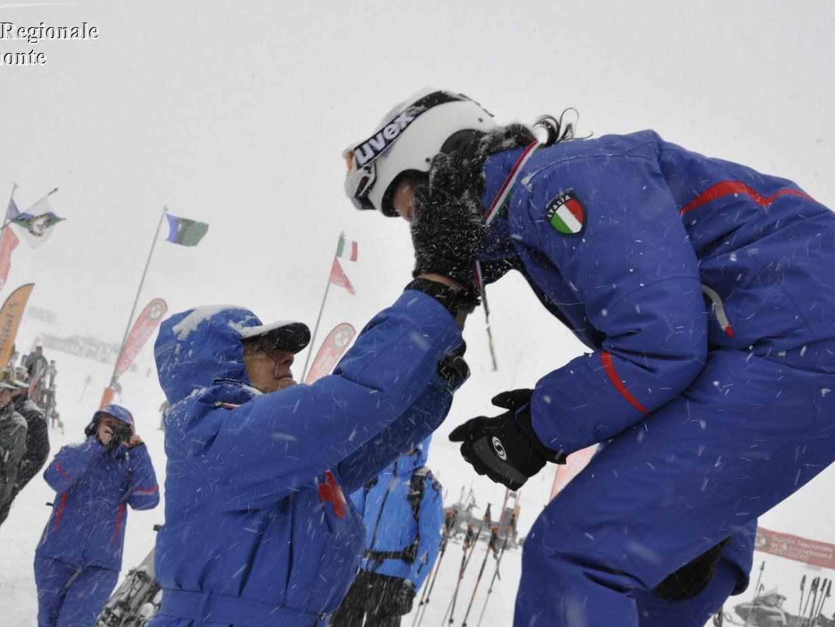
Of the two, the pair of skis at 124,621 and the black cap with brim at 281,335, the farther is the pair of skis.
The true length of the white ski helmet, not its pixel size, is 31 centimeters.
The black glove with logo at 449,221 is roughly 13 centimeters across.
Looking through the camera, the man wearing black cap at 27,459 is about 453 centimeters away.
